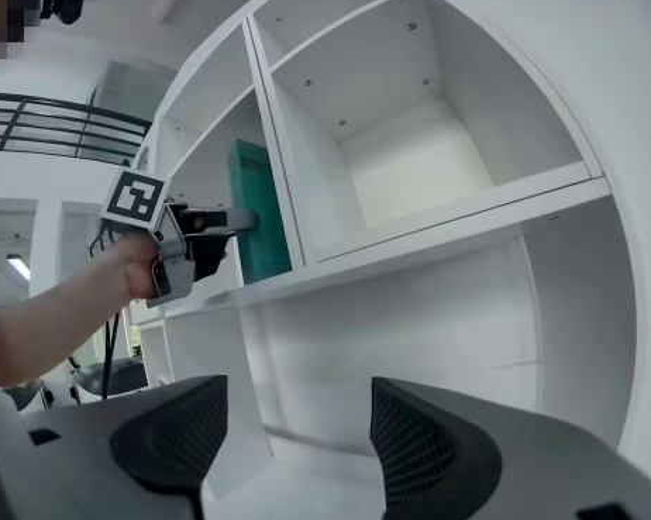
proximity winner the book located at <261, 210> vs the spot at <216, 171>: book located at <261, 210>
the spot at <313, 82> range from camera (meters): 0.303
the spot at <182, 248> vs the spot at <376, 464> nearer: spot at <182, 248>
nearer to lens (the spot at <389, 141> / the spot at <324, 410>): spot at <389, 141>
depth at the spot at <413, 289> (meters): 0.422
